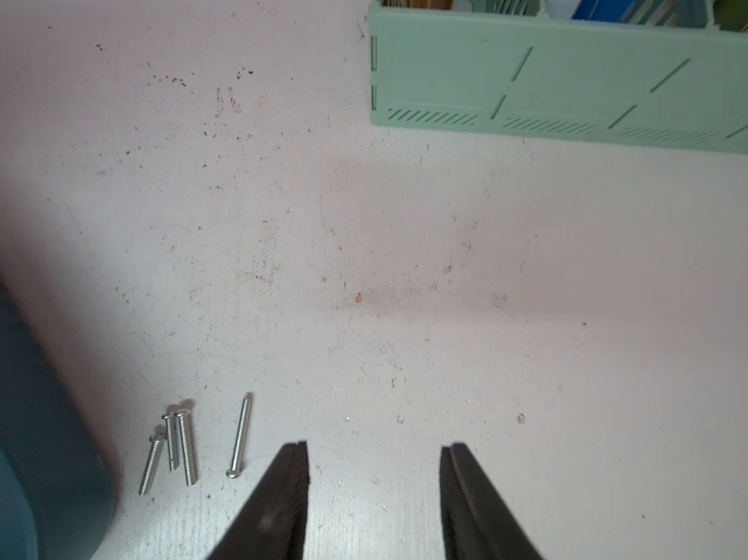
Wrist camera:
Work out how the tool tip must move in its own frame to touch the organizer at 507,70.
6.9 centimetres right, 9.6 centimetres up and 15.6 centimetres forward
